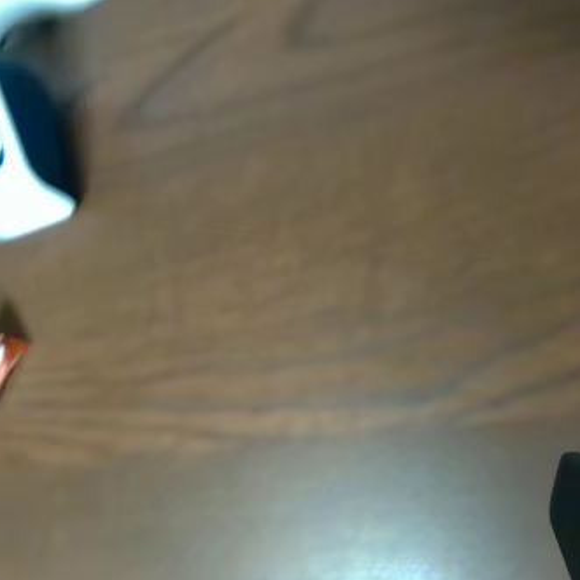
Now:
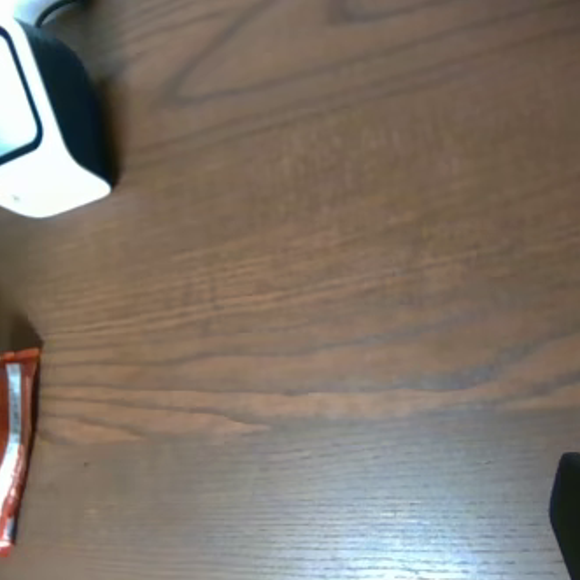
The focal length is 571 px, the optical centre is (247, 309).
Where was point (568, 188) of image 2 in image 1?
[517, 207]
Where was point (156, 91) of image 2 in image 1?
[120, 113]
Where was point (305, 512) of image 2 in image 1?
[272, 529]
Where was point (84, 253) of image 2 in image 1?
[49, 273]
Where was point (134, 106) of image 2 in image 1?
[97, 126]
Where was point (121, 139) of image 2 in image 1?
[86, 159]
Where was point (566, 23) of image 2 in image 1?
[512, 50]
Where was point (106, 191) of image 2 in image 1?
[69, 211]
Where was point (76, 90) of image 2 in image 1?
[38, 111]
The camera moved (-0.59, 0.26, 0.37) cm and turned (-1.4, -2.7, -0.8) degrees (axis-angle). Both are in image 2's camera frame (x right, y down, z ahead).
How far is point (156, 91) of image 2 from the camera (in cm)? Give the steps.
Same point in image 1: (120, 113)
Lens distortion: small
Without the rotation = (120, 113) rotated by (1.4, 2.7, 0.8) degrees = (150, 98)
Shift in y = 98 - 91 = 7 px, too small to triangulate
Estimated depth ≈ 41.9 cm
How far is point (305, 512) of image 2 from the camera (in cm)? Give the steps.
Same point in image 1: (272, 529)
Lens distortion: small
Without the rotation = (272, 529) rotated by (1.4, 2.7, 0.8) degrees = (296, 514)
Shift in x = 296 - 305 = -9 px, too small to triangulate
Estimated depth ≈ 35.9 cm
